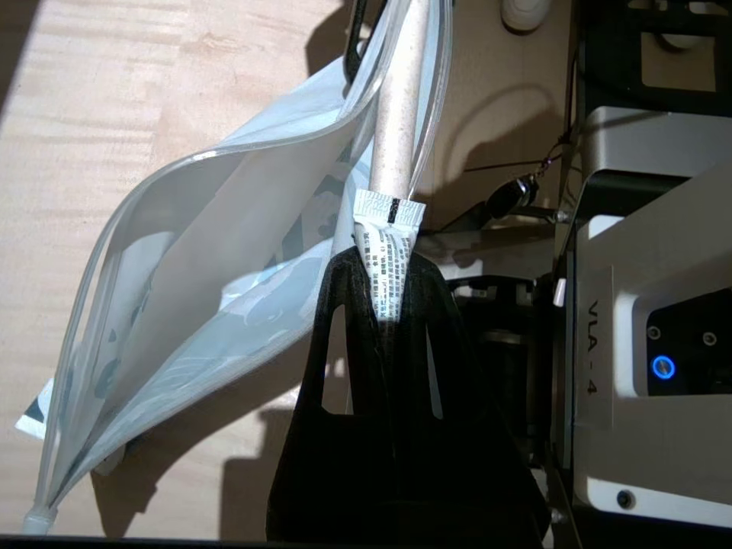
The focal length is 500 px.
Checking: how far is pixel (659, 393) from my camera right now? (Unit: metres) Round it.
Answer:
It's 0.35 m away.
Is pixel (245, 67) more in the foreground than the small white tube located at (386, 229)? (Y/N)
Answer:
N
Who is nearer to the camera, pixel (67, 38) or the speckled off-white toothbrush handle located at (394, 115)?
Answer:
Pretty sure it's the speckled off-white toothbrush handle located at (394, 115).
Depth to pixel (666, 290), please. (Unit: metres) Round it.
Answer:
The camera is 0.28 m from pixel (666, 290).
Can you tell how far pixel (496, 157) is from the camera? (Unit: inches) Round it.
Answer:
About 42 in.
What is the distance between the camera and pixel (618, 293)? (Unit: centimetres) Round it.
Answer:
Looks like 31 cm.
